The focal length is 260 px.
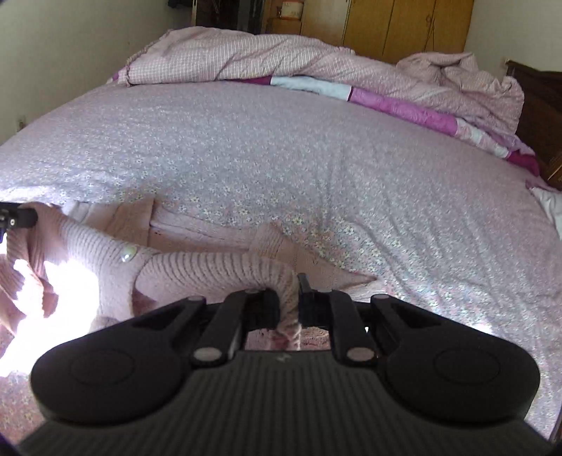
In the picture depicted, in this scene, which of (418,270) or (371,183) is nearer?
(418,270)

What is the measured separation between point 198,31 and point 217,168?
0.954 meters

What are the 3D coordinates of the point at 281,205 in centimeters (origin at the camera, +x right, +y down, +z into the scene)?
(-0.7, -2.0, 36.2)

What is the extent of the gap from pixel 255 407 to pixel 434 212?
0.457m

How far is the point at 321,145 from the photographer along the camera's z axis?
0.515 metres

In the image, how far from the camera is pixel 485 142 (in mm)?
775

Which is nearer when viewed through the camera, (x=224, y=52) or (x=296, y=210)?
(x=296, y=210)

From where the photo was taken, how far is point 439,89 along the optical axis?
31.35 inches

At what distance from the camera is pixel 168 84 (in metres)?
0.747

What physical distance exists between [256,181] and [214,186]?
0.065 metres

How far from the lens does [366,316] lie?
0.089m

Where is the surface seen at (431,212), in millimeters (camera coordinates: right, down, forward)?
(253, -13, 405)

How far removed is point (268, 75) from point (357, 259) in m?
0.728

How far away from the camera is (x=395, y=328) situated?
0.066 meters

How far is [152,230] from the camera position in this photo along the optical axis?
29.2 centimetres

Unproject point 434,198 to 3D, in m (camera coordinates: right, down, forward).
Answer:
(0.285, -0.041, 0.442)

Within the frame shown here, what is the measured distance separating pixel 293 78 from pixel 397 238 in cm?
69.1

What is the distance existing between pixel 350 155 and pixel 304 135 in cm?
10.8

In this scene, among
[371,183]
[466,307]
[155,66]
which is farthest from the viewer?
[155,66]

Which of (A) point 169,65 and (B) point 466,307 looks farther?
(A) point 169,65

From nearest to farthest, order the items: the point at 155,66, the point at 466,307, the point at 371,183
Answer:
the point at 466,307 → the point at 371,183 → the point at 155,66

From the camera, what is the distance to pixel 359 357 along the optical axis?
2.17 inches

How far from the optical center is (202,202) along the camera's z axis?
1.135 ft
